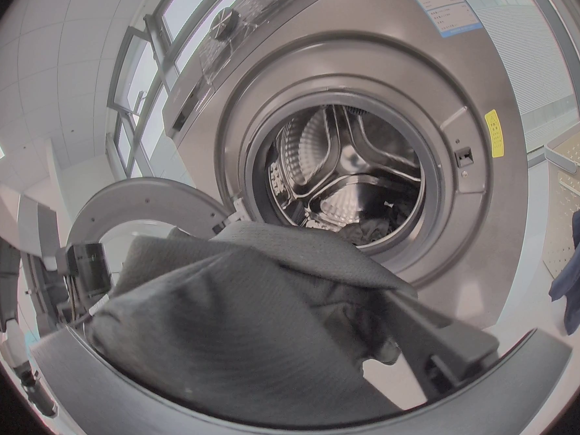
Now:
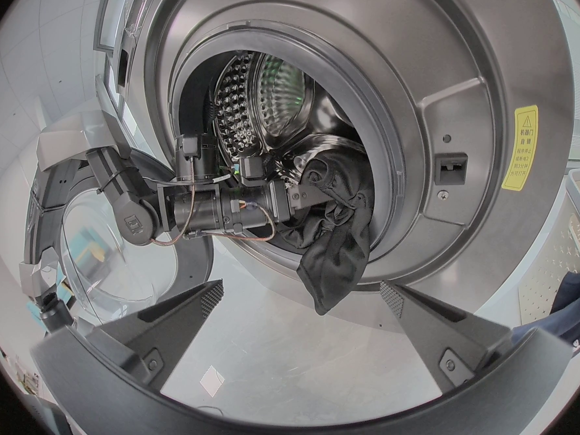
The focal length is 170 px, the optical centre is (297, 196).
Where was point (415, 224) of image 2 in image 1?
[455, 200]
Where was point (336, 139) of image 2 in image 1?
[359, 178]
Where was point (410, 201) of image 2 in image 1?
[448, 183]
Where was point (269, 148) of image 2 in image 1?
[296, 196]
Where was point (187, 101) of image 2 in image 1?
[264, 143]
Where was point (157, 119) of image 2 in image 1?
[219, 161]
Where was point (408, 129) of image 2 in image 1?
[438, 141]
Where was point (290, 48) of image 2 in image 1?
[372, 104]
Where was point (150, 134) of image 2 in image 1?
[203, 178]
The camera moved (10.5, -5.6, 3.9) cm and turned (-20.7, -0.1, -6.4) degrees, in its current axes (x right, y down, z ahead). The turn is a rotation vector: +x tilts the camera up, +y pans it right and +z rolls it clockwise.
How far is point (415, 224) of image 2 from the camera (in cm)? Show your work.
In image 1: (455, 200)
Lens distortion: too large to triangulate
Depth by eye: about 12.7 cm
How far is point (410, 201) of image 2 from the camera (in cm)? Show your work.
In image 1: (448, 183)
Lens distortion: too large to triangulate
Depth by eye: about 11.6 cm
